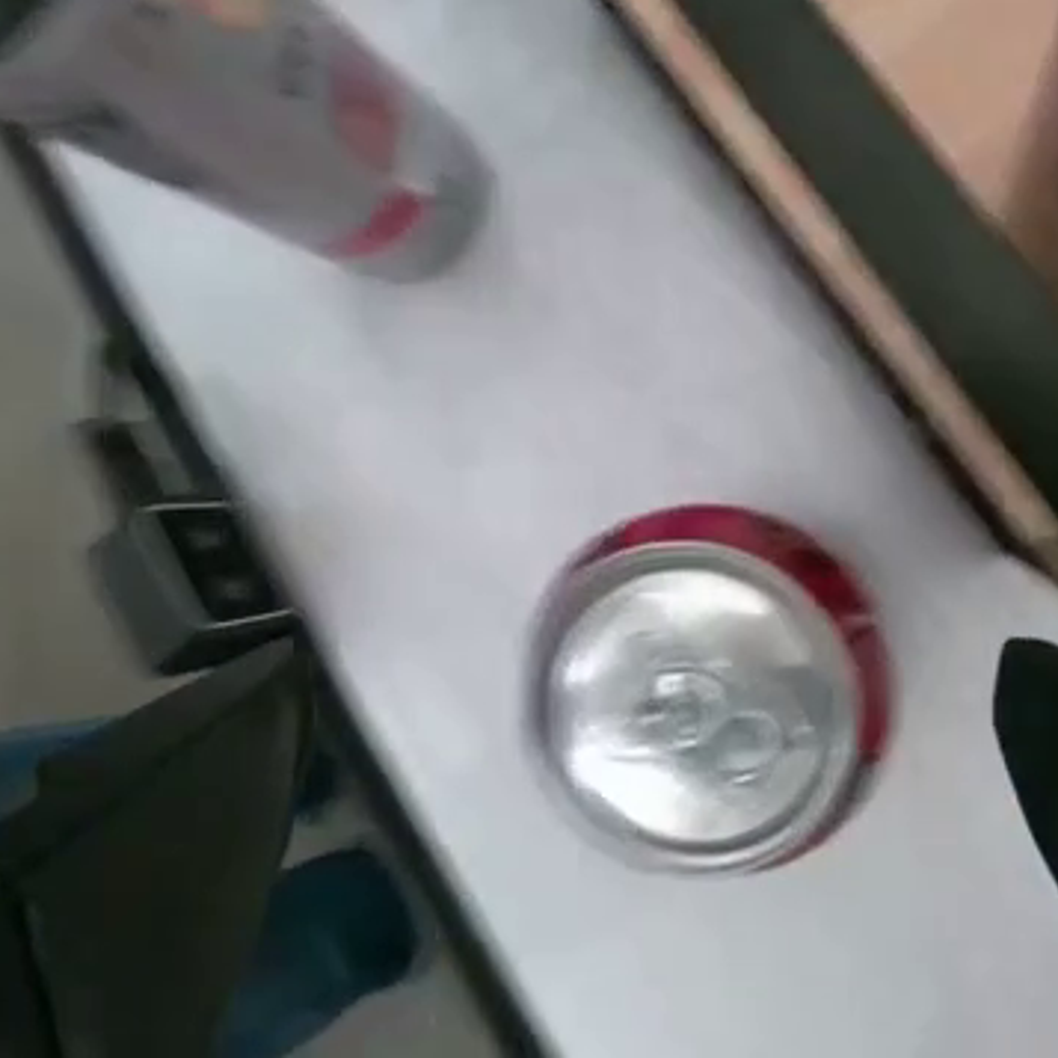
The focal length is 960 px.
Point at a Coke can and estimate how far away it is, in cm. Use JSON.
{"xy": [712, 677], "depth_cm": 15.4}
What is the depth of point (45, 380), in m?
1.38
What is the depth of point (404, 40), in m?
0.31
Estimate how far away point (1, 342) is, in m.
1.41
